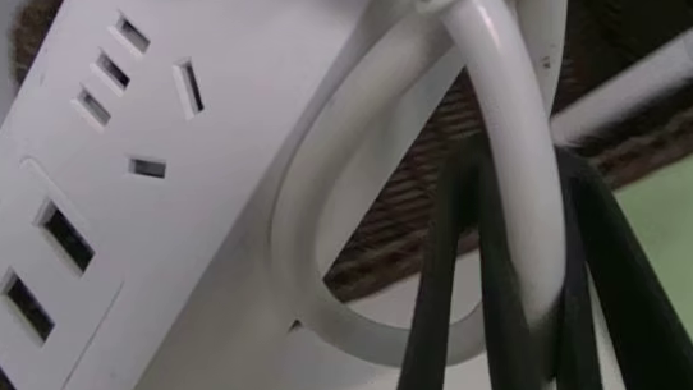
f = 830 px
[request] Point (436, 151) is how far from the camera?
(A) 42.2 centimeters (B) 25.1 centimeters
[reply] (A)
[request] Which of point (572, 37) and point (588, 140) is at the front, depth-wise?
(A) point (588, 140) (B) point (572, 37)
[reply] (A)
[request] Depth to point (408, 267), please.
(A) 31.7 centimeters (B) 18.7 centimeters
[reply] (A)
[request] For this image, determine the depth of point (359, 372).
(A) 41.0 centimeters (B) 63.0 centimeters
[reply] (A)
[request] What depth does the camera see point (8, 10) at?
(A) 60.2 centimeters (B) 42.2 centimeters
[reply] (B)
